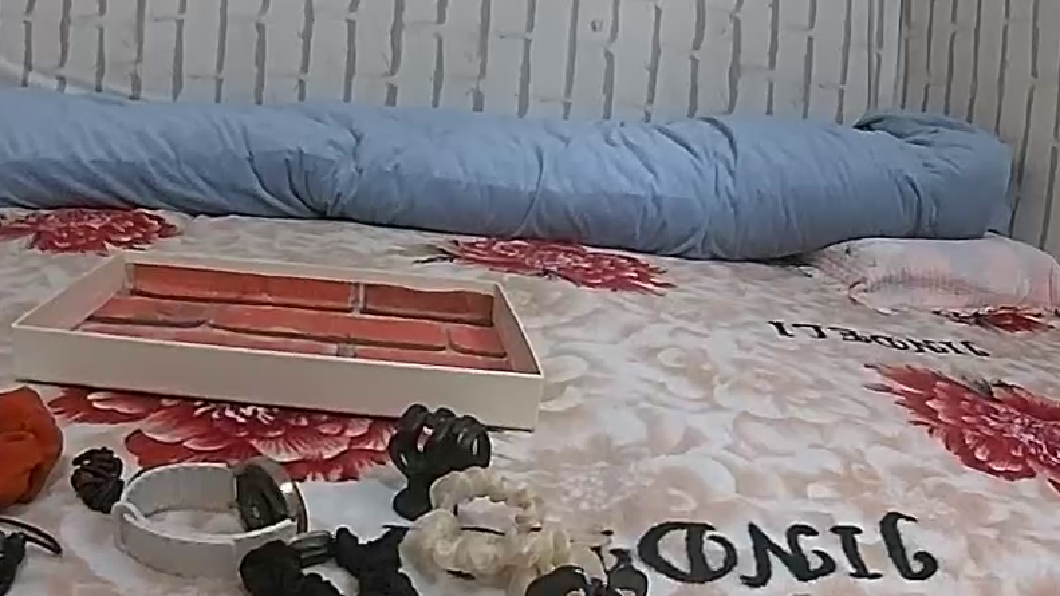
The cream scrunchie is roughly 6.1cm across.
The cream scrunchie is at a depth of 31.0cm.
